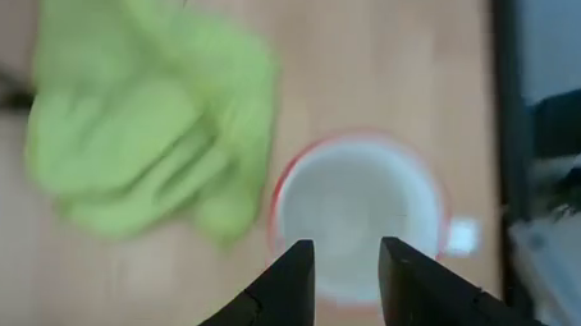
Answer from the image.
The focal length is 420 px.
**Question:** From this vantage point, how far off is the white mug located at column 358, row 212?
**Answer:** 8.2 in.

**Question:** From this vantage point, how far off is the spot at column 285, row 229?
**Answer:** 7.6 in.

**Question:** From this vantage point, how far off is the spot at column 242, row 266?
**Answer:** 11.3 in.

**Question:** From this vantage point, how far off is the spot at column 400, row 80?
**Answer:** 12.4 in.

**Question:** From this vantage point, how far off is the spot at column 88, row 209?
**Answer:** 10.7 in.

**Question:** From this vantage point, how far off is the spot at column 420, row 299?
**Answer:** 2.7 in.

